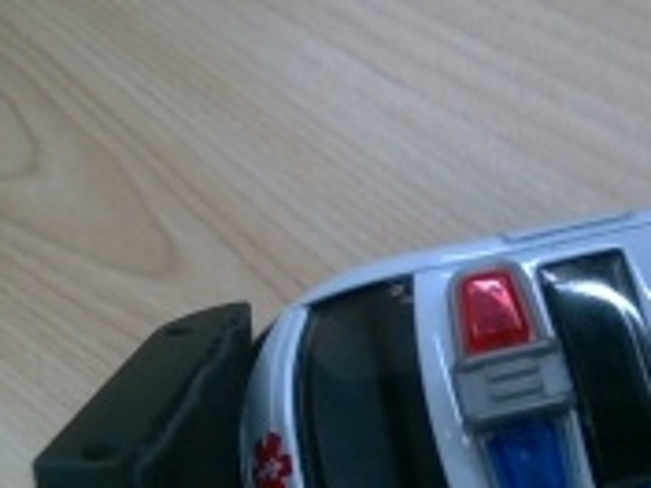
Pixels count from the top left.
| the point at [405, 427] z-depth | 8 cm |
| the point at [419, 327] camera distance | 8 cm |
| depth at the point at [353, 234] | 15 cm |
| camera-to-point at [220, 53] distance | 17 cm |
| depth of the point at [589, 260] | 8 cm |
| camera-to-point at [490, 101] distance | 16 cm |
